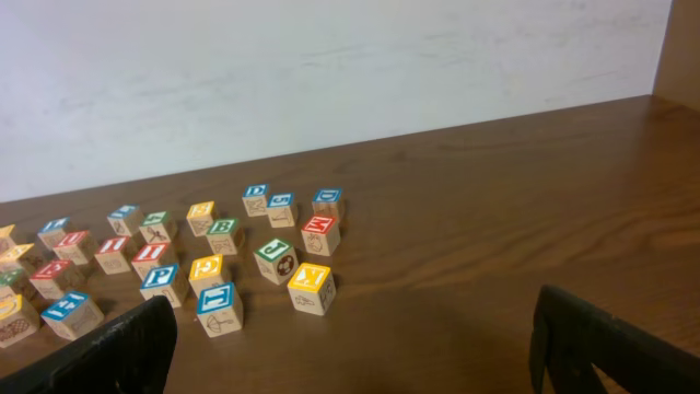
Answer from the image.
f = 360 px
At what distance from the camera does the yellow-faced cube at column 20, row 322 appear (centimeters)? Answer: 33.3 cm
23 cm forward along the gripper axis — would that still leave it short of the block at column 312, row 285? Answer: nope
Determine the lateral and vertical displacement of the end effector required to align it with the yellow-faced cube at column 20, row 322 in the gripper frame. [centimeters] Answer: 31.0 cm to the left, then 17.6 cm down
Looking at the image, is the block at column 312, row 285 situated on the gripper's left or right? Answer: left
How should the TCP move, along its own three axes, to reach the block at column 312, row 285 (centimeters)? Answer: 3.0 cm to the left, then 12.3 cm down, then 17.0 cm forward
